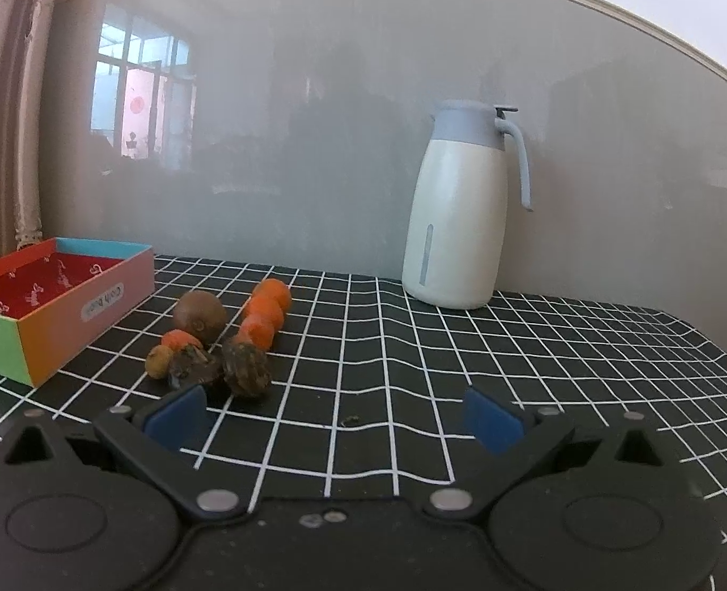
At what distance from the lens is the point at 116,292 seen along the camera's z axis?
0.345m

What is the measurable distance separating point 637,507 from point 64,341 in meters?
0.367

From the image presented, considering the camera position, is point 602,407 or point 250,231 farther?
point 250,231

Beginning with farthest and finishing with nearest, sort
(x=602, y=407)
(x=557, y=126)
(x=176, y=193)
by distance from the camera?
(x=176, y=193), (x=557, y=126), (x=602, y=407)

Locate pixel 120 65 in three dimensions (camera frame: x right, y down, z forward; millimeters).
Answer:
(-434, -421, 527)

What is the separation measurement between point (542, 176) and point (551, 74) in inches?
7.00

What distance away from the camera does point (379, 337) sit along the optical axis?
403 millimetres

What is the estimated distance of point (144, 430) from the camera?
8.1cm

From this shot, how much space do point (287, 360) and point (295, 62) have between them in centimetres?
46.4

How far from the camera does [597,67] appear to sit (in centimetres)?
51.4

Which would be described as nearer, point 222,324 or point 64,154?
point 222,324

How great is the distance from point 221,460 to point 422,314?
324mm

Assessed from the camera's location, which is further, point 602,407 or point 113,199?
point 113,199

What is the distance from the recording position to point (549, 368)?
1.242 feet

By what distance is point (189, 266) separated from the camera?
55.5 centimetres

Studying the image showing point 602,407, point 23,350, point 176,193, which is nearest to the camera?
point 23,350

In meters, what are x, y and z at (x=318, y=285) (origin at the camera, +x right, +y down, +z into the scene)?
(-0.062, -0.014, 0.544)

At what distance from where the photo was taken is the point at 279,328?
1.232 ft

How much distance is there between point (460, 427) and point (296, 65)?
55.3cm

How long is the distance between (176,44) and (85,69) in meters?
0.212

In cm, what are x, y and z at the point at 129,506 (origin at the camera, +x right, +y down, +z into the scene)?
(-3.6, 3.3, 4.7)

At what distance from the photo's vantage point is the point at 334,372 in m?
0.335

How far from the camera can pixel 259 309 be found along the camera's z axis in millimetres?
361
